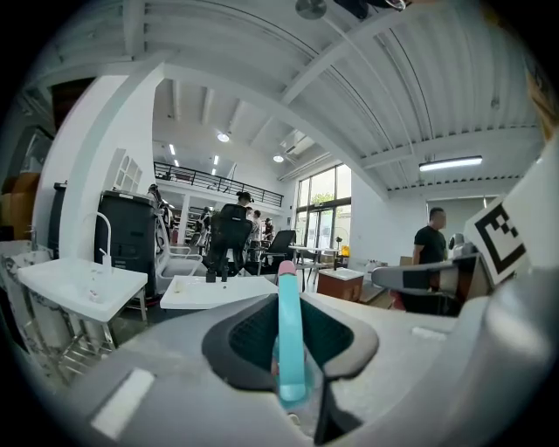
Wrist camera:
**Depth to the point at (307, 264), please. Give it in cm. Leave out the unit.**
209.8

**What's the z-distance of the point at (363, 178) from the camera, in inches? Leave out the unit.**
97.2

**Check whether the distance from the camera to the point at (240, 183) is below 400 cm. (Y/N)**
N

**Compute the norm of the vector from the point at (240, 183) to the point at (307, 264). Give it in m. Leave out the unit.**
5.416

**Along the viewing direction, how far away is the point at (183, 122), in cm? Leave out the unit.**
416.5

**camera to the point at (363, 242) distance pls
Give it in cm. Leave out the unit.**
370.0

